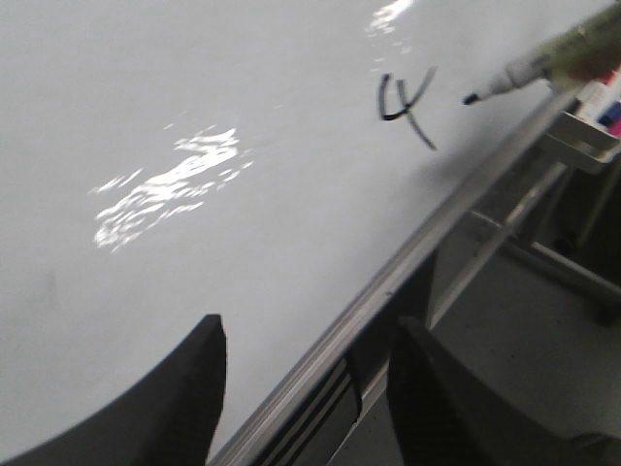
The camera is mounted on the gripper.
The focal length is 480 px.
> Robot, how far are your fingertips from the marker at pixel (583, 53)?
Looks like 19.8 cm.
